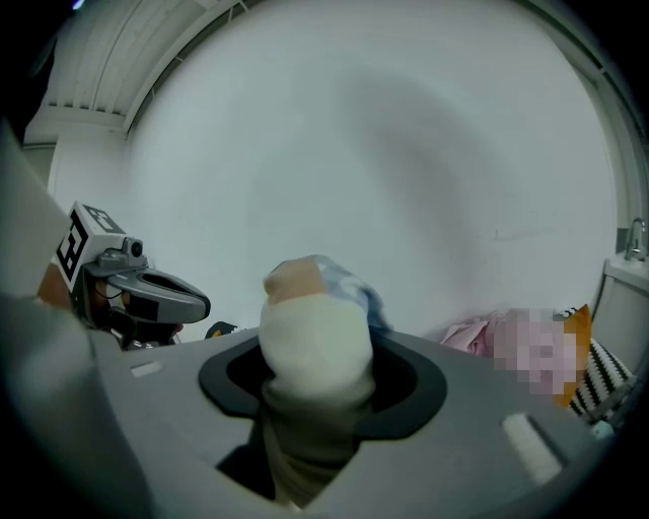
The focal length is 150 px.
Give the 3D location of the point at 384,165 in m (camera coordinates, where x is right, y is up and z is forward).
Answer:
(0.134, 0.207, 0.302)

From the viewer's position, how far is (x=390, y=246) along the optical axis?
336 mm

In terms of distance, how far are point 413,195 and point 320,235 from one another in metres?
0.236

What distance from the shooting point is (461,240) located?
28.4 cm

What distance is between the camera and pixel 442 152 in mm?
256

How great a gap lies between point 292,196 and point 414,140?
0.325m

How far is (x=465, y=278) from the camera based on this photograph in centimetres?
29.5

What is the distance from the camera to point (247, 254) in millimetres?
457

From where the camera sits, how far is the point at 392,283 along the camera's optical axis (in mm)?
351

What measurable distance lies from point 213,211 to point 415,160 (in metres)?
0.637

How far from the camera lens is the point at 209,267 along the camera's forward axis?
52.9cm

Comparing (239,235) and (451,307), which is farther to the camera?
(239,235)

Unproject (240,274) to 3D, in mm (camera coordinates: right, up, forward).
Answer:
(-287, -56, 481)

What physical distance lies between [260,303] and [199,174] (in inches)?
21.90

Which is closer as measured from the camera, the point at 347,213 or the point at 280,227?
the point at 347,213

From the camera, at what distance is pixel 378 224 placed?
33.4cm

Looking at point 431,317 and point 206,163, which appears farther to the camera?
point 206,163

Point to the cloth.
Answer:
[314, 345]
